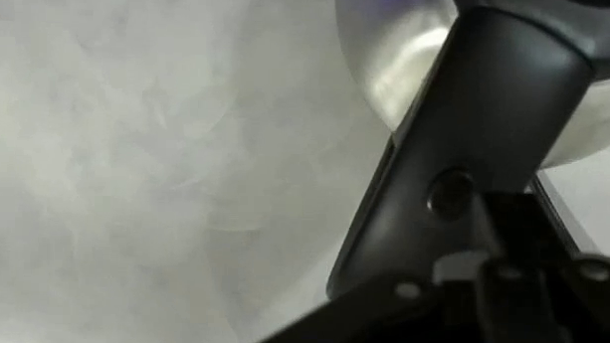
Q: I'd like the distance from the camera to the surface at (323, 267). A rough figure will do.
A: approx. 18 inches
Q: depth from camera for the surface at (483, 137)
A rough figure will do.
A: approx. 8 inches
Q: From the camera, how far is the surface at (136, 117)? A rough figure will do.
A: approx. 18 inches
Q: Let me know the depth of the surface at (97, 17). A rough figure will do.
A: approx. 17 inches
